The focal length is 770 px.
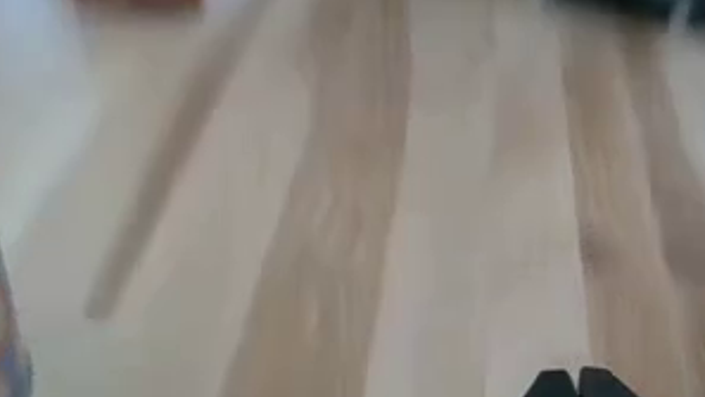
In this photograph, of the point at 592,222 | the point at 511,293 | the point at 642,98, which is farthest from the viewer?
the point at 642,98

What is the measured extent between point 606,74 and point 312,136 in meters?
0.212

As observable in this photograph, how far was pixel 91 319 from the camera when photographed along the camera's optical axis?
28.1cm

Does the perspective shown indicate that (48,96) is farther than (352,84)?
No

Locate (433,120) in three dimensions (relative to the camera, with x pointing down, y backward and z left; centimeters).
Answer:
(-4.1, -41.0, -4.4)

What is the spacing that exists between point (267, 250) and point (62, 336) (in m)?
0.081

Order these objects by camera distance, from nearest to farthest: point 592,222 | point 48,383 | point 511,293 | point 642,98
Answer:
point 48,383 < point 511,293 < point 592,222 < point 642,98

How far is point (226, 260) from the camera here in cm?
31.1

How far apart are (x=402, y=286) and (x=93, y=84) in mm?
177

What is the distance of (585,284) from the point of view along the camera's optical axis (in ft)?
1.088

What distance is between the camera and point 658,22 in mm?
557

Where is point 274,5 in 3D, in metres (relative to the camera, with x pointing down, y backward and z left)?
(-0.109, -0.471, 0.042)

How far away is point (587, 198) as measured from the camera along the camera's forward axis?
38.0 cm

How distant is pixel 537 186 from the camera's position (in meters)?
0.381

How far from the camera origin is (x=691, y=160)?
16.72 inches

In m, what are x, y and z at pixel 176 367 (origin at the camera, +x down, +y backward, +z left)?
(0.057, -0.270, 0.058)

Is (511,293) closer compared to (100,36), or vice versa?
(511,293)

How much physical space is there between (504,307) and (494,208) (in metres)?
0.064

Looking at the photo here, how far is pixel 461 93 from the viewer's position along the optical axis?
17.11 inches

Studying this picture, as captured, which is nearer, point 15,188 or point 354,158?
point 15,188

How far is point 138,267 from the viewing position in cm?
30.3

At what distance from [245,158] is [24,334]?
0.409 feet

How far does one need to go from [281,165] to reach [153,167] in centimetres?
5.4
